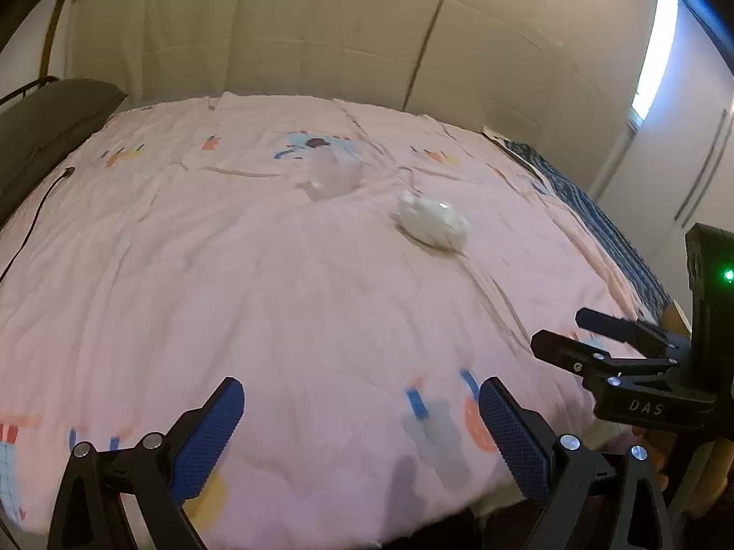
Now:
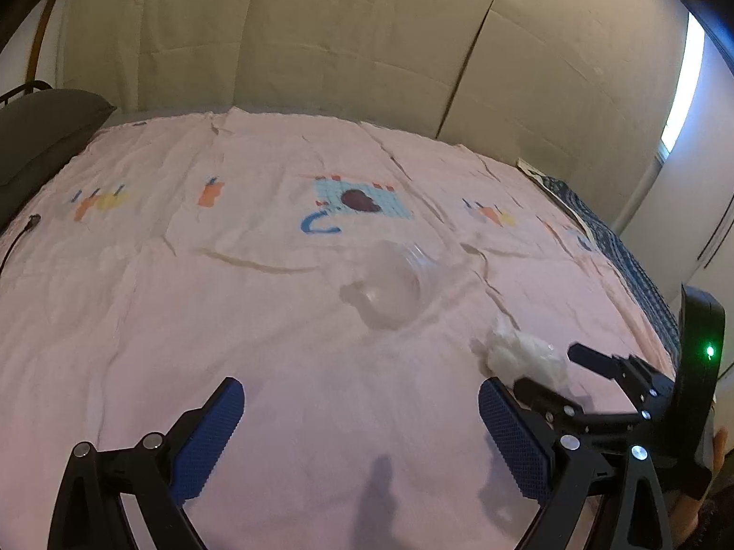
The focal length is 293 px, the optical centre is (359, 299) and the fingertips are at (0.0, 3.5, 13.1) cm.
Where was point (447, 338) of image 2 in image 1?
[369, 209]
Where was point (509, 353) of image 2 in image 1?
[412, 210]
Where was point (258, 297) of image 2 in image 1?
[240, 186]
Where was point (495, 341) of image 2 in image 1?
[402, 205]
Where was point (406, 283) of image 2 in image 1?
[343, 181]
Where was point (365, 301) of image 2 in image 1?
[311, 187]
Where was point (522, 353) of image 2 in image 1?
[420, 207]
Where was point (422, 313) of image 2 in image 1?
[351, 194]
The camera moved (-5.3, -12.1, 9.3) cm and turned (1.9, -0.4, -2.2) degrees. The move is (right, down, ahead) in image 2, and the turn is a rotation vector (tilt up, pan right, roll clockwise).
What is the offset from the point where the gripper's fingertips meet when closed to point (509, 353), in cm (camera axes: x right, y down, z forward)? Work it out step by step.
Same point in image 1: (412, 210)
Lens distortion: too large to triangulate
Depth ≈ 19.7 cm
Right of the camera ≈ 11.2 cm
Down from the camera ≈ 4.0 cm
Offset = (right, down, depth) − fingertips = (11.2, 4.0, 19.7) − (0.0, 3.5, 13.1) = (11.2, 0.5, 6.6) cm
Would closing now pinch that exact spot? no
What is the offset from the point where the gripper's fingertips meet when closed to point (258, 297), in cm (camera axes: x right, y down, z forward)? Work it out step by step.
Same point in image 1: (240, 186)
Lens distortion: too large to triangulate
Depth ≈ 20.5 cm
Right of the camera ≈ -7.4 cm
Down from the camera ≈ -0.2 cm
Offset = (right, down, depth) − fingertips = (-7.4, -0.2, 20.5) − (0.0, 3.5, 13.1) = (-7.4, -3.7, 7.4) cm
Would closing now pinch that exact spot? no
